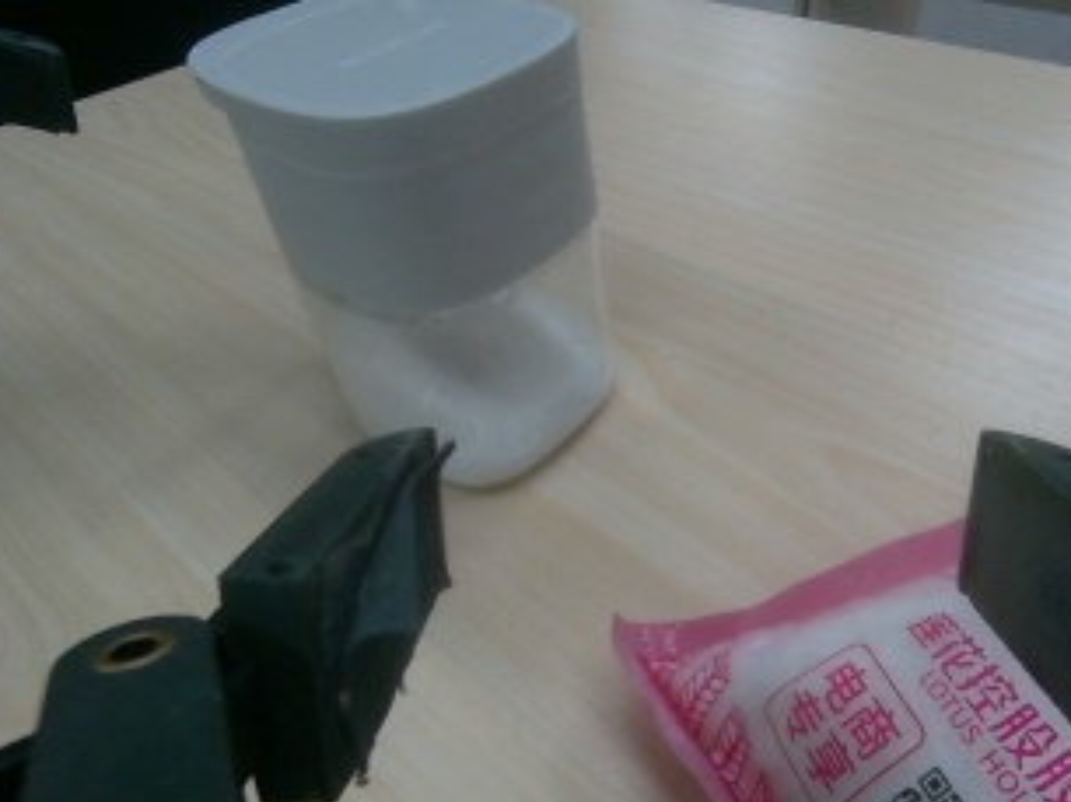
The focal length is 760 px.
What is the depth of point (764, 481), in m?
0.224
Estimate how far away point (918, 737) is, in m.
0.120
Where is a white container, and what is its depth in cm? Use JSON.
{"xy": [400, 103], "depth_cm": 15.2}
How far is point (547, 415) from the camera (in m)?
0.229
